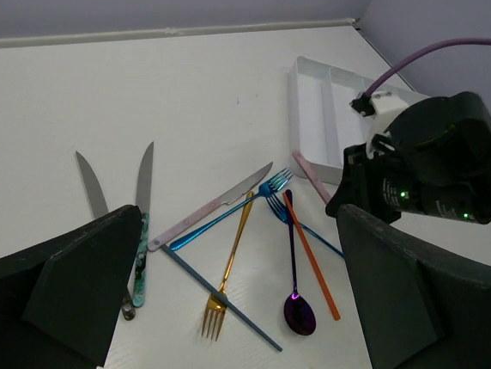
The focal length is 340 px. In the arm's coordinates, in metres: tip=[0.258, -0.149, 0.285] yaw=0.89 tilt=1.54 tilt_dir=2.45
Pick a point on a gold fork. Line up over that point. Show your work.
Gold fork: pixel (215, 310)
Spot straight below the gripper: (178, 337)
Offset right in the picture: about 0.039 m
Offset up in the picture: about 0.030 m
Picture right, in the arm's axes = (cos(yaw), sin(yaw)) = (cos(0.89), sin(0.89)) = (0.629, 0.777)
Picture up, in the arm's axes = (-sin(yaw), cos(yaw)) = (-0.777, 0.629)
Move = offset right * picture right + offset up * picture up = 0.039 * (0.629, 0.777) + 0.030 * (-0.777, 0.629) = (0.001, 0.049) m
Goal = tip + move = (0.258, -0.149) + (0.001, 0.049) = (0.259, -0.100) m
Length of the move = sqrt(0.001^2 + 0.049^2) = 0.049 m
Lined up before moving (within 0.02 m)? 0.049 >= 0.02, so no
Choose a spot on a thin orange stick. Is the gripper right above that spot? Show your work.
Thin orange stick: pixel (330, 300)
Spot straight below the gripper: (178, 337)
Offset right in the picture: about 0.186 m
Offset up in the picture: about 0.053 m
Picture right, in the arm's axes = (cos(yaw), sin(yaw)) = (cos(0.89), sin(0.89)) = (0.629, 0.777)
Picture up, in the arm's axes = (-sin(yaw), cos(yaw)) = (-0.777, 0.629)
Move = offset right * picture right + offset up * picture up = 0.186 * (0.629, 0.777) + 0.053 * (-0.777, 0.629) = (0.076, 0.178) m
Goal = tip + move = (0.258, -0.149) + (0.076, 0.178) = (0.334, 0.029) m
Length of the move = sqrt(0.076^2 + 0.178^2) = 0.194 m
Lined up (within 0.02 m)? 0.194 >= 0.02, so no
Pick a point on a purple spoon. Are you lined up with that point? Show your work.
Purple spoon: pixel (297, 311)
Spot straight below the gripper: (178, 337)
Offset right in the picture: about 0.138 m
Offset up in the picture: about 0.035 m
Picture right, in the arm's axes = (cos(yaw), sin(yaw)) = (cos(0.89), sin(0.89)) = (0.629, 0.777)
Picture up, in the arm's axes = (-sin(yaw), cos(yaw)) = (-0.777, 0.629)
Move = offset right * picture right + offset up * picture up = 0.138 * (0.629, 0.777) + 0.035 * (-0.777, 0.629) = (0.060, 0.129) m
Goal = tip + move = (0.258, -0.149) + (0.060, 0.129) = (0.318, -0.020) m
Length of the move = sqrt(0.060^2 + 0.129^2) = 0.142 m
Lined up (within 0.02 m)? 0.142 >= 0.02, so no
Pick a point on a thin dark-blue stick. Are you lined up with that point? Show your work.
Thin dark-blue stick: pixel (166, 249)
Spot straight below the gripper: (178, 337)
Offset right in the picture: about -0.028 m
Offset up in the picture: about 0.096 m
Picture right, in the arm's axes = (cos(yaw), sin(yaw)) = (cos(0.89), sin(0.89)) = (0.629, 0.777)
Picture up, in the arm's axes = (-sin(yaw), cos(yaw)) = (-0.777, 0.629)
Move = offset right * picture right + offset up * picture up = -0.028 * (0.629, 0.777) + 0.096 * (-0.777, 0.629) = (-0.092, 0.039) m
Goal = tip + move = (0.258, -0.149) + (-0.092, 0.039) = (0.166, -0.110) m
Length of the move = sqrt((-0.092)^2 + 0.039^2) = 0.100 m
Lined up (within 0.02 m)? 0.100 >= 0.02, so no
